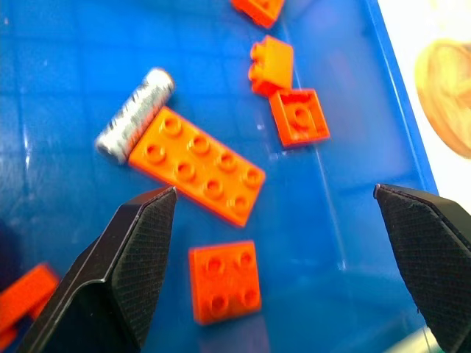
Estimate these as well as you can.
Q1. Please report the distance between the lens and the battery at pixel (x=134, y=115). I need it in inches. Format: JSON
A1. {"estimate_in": 5.0}

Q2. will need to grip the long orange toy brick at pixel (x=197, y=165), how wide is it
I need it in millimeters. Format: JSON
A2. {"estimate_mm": 30}

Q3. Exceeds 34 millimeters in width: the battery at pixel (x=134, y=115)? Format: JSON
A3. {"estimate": false}

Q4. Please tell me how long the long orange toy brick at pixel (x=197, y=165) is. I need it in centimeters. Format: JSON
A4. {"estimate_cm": 6.3}

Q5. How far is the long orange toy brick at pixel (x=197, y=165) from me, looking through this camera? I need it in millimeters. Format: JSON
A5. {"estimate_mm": 137}

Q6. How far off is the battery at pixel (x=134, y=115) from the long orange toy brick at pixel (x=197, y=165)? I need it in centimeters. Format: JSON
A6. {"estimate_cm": 3.6}

